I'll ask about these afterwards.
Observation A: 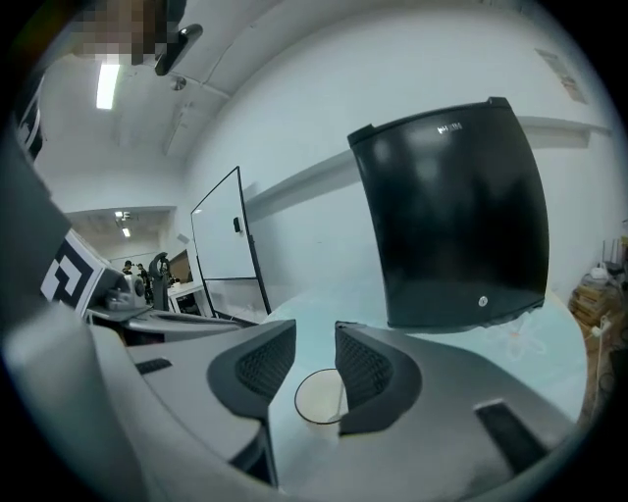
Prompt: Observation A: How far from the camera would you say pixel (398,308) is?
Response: Its depth is about 28.9 cm.

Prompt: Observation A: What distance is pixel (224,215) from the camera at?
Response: About 113.2 cm from the camera.

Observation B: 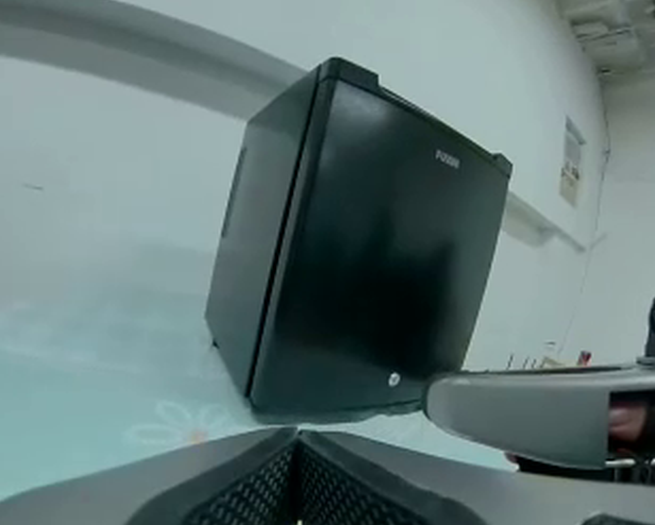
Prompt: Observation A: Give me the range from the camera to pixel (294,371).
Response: 26.5 cm.

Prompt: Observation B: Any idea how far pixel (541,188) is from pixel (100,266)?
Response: I'd say 205.2 cm.

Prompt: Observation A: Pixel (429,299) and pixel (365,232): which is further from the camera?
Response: Pixel (365,232) is the more distant one.

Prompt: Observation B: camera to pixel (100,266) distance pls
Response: The camera is 76.8 cm from pixel (100,266).

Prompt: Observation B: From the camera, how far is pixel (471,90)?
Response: About 119.7 cm from the camera.

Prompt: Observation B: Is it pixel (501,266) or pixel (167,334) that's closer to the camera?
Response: Pixel (167,334) is the nearer one.

